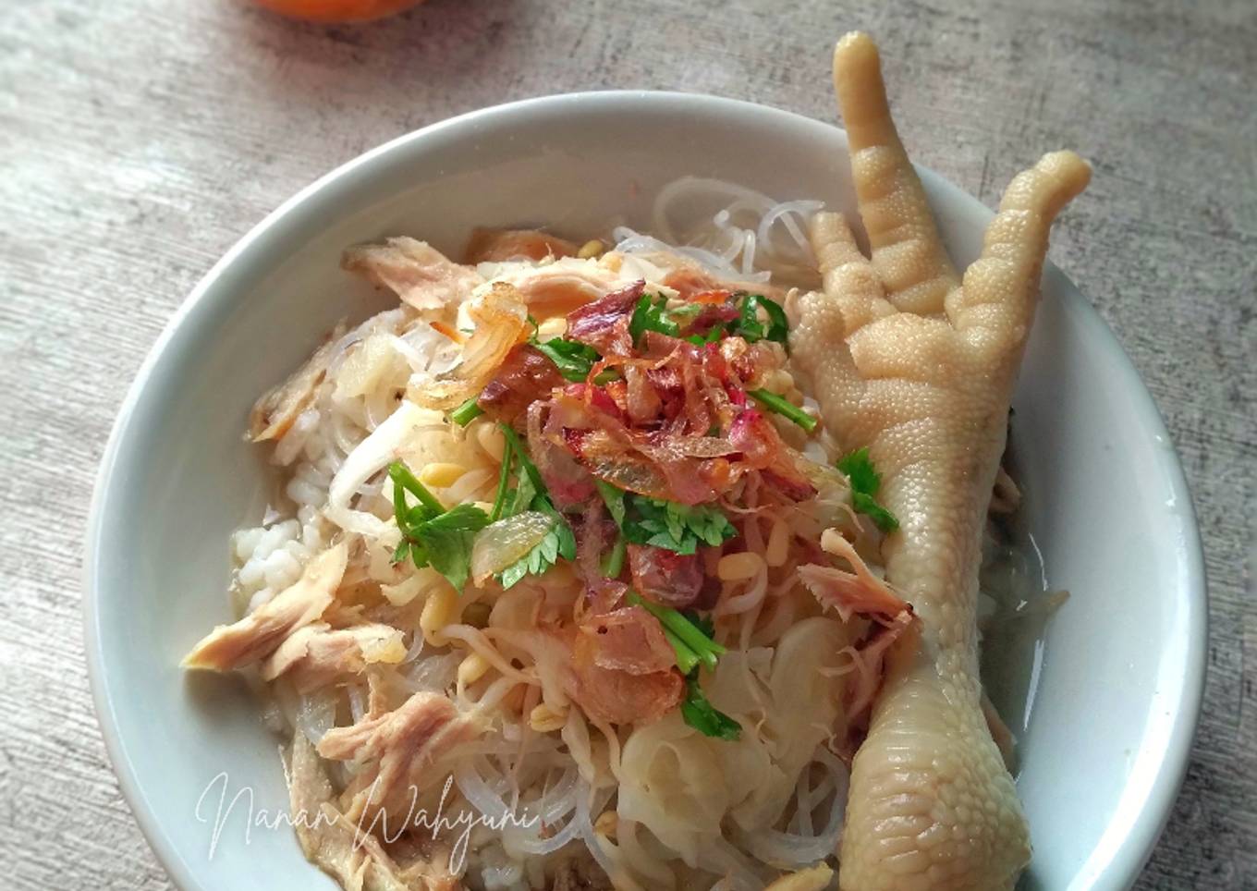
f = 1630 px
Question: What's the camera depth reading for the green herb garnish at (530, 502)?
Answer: Around 25.9 centimetres.

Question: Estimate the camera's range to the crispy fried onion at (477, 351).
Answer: Around 26.8 centimetres.

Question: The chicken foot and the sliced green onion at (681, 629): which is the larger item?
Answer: The chicken foot.

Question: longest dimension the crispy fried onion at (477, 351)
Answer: Around 2.3 centimetres.

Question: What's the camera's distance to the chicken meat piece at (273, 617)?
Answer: Around 26.5 centimetres.

